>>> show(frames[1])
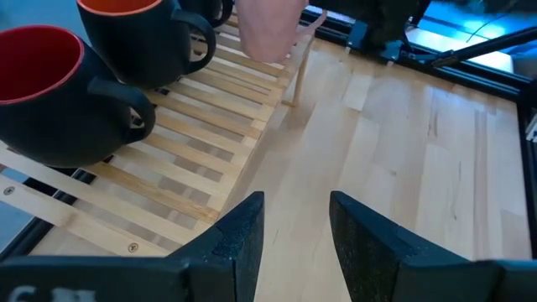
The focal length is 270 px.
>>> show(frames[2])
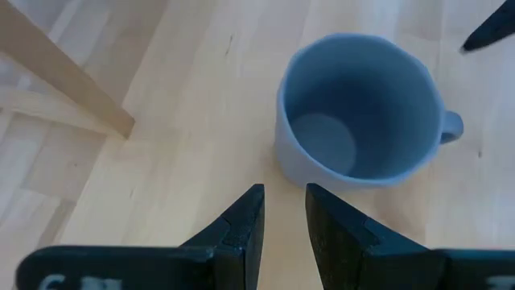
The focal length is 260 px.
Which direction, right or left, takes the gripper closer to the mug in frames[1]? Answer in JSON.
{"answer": "left"}

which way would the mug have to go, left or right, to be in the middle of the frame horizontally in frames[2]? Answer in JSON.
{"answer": "left"}

